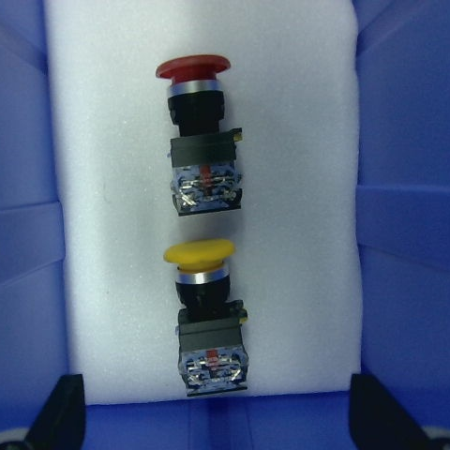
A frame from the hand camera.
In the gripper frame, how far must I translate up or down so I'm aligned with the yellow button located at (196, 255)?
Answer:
3.5 cm up in the wrist view.
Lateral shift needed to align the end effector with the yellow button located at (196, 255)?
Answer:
Something like 0.8 cm left.
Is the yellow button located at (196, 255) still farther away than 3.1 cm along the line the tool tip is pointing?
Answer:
yes
